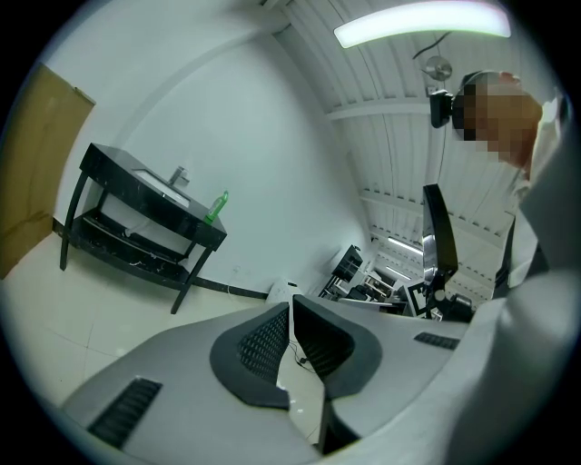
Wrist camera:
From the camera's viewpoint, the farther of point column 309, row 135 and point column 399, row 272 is point column 399, row 272.
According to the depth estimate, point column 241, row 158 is 3.8 feet from the camera.
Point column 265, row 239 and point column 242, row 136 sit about 3.8 feet from each other.
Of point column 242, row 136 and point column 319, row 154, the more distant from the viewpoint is point column 319, row 154.
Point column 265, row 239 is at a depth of 5.5 feet.
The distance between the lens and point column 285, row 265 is 6.8 feet.
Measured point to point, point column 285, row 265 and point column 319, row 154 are 5.5 feet apart.
